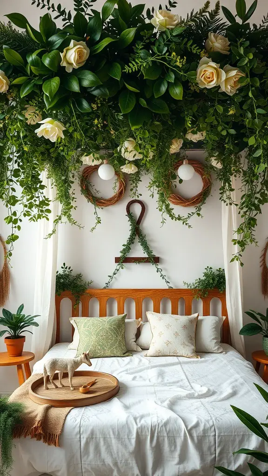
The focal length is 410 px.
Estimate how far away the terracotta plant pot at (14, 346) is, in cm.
373.4
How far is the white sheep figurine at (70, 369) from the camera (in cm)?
258.8
